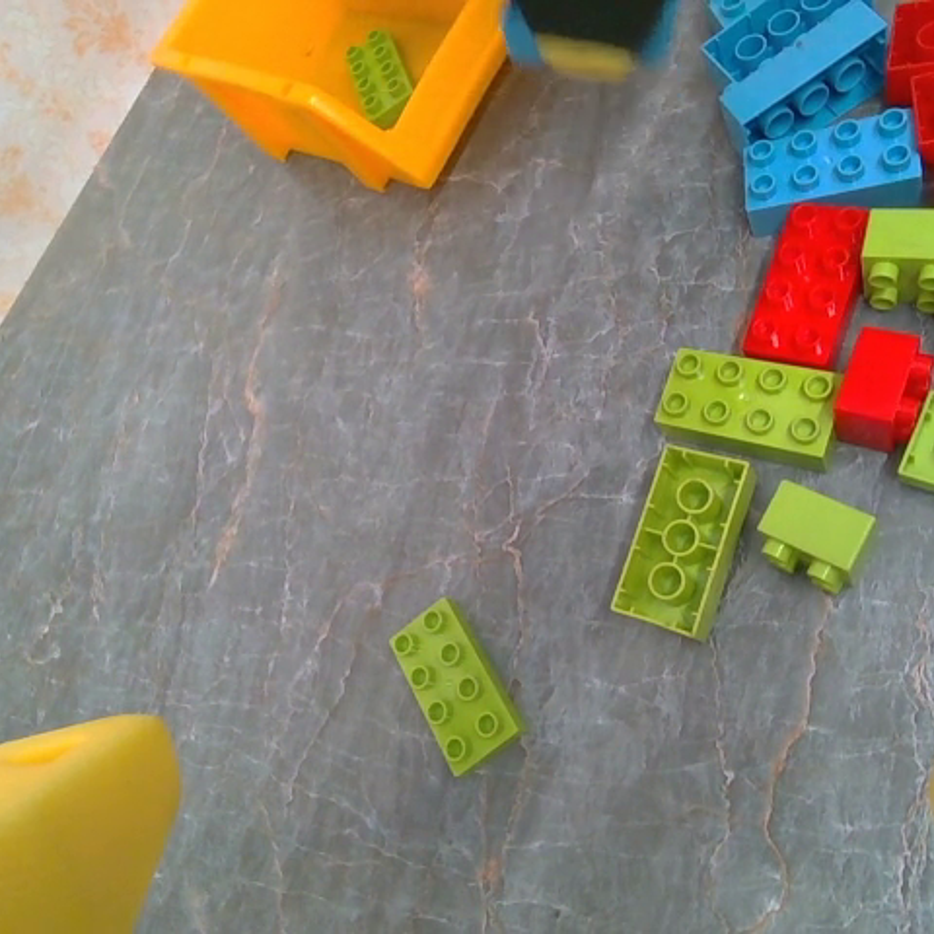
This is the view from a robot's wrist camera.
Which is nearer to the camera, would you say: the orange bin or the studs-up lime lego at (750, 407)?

the studs-up lime lego

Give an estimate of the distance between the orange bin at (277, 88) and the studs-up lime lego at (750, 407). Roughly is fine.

10 inches

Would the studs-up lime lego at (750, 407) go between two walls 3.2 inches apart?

yes

